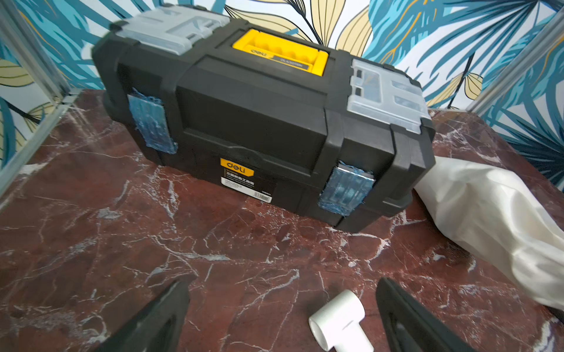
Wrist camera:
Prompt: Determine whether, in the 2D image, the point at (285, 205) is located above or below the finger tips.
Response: In the 2D image, the point at (285, 205) is above the finger tips.

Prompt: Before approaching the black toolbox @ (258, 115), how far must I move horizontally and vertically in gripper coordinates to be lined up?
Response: To line the gripper up with the black toolbox @ (258, 115) in its own frame, it should move 2.4 cm left and 4.7 cm up.

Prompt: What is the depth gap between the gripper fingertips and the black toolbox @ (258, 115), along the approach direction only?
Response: Something like 14.9 cm.

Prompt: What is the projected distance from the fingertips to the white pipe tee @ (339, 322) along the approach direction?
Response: The white pipe tee @ (339, 322) is 6.6 cm ahead.

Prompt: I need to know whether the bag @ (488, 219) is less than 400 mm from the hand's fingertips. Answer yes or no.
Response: Yes.

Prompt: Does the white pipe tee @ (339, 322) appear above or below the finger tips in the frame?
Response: The white pipe tee @ (339, 322) appears below the finger tips in the frame.

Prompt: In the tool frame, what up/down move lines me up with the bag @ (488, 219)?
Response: The up/down offset of the bag @ (488, 219) from the tool axis, in the gripper's frame, is 8.1 cm down.

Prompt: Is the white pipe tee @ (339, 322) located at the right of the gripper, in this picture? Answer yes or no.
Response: Yes.

